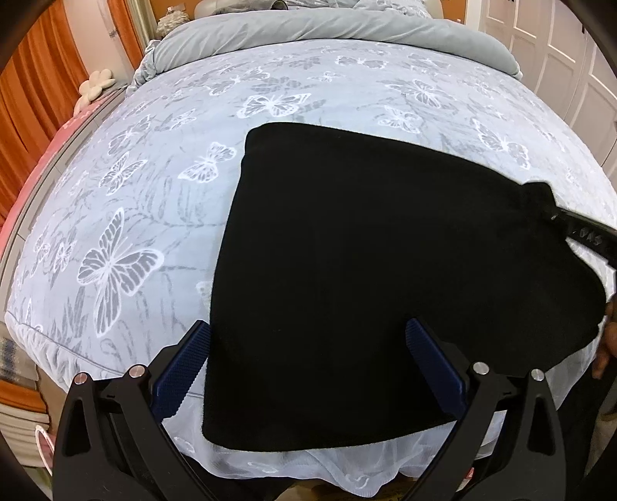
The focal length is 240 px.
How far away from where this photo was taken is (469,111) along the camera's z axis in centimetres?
29.0

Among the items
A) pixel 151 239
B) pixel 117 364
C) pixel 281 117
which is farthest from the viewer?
pixel 281 117

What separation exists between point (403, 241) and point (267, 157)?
0.12 m

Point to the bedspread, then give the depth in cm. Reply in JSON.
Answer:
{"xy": [162, 127], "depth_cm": 34.0}

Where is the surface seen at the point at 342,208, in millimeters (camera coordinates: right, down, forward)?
(22, -26, 145)

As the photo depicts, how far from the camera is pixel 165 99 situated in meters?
0.44

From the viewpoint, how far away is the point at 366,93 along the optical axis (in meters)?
0.32

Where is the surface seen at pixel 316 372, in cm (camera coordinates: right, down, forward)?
(0.5, 6.0, 10.6)

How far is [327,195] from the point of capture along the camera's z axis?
151mm

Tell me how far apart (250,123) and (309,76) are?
0.20 metres

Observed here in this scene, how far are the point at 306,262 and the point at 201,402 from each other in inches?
4.70

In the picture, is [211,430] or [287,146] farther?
[287,146]

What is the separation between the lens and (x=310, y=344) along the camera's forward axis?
112 millimetres

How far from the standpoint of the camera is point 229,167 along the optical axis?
24.5cm

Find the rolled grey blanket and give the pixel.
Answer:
[328,27]

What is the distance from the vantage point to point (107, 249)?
208 mm

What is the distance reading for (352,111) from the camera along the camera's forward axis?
28.5 centimetres

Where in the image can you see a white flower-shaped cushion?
(96, 83)

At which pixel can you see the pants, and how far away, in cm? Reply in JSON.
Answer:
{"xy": [366, 269], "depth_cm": 12.7}

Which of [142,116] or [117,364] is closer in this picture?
[117,364]

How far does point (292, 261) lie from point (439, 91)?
0.45 meters
